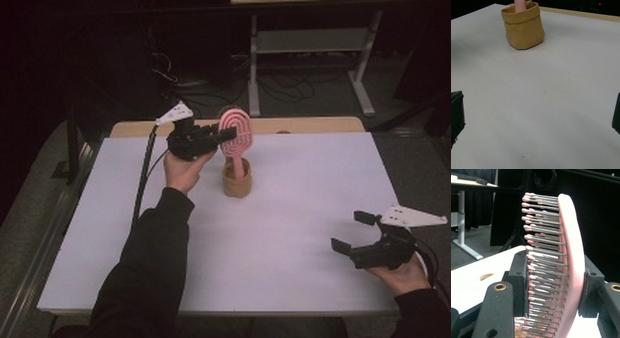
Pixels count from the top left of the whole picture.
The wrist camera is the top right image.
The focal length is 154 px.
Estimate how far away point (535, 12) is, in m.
0.30
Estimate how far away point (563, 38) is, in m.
0.34
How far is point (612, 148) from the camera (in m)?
0.15
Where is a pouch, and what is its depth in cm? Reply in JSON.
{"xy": [525, 26], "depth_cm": 29.8}
